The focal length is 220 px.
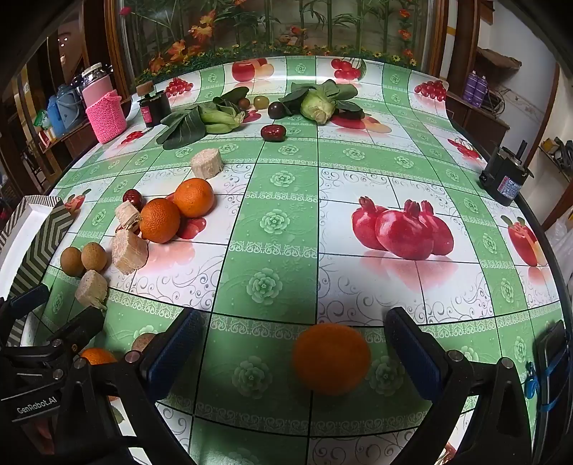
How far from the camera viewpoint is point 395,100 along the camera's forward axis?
13.07 inches

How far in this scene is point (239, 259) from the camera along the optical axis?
0.13 m

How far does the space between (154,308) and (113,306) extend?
0.126ft

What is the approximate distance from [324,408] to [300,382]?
0.02 m

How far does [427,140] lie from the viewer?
0.25 m

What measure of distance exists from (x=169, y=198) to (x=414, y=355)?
0.673ft

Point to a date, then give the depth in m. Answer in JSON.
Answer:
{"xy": [273, 132], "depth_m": 0.209}

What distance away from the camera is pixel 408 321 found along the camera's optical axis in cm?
8.9

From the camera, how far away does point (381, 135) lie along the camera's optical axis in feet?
0.80

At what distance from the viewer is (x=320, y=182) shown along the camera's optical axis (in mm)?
178

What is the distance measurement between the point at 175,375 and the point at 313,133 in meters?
0.26

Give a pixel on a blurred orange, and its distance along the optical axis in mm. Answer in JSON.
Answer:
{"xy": [331, 360], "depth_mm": 76}

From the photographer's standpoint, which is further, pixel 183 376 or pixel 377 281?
pixel 377 281

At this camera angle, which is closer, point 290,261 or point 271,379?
point 271,379

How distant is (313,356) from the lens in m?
0.08

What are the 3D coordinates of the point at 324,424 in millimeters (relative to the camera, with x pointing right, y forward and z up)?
(15, 78, -84)

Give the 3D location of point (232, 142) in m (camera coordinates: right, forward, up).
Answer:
(-0.068, 0.224, 0.118)

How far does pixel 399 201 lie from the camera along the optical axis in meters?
0.17

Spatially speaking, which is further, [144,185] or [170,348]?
[144,185]
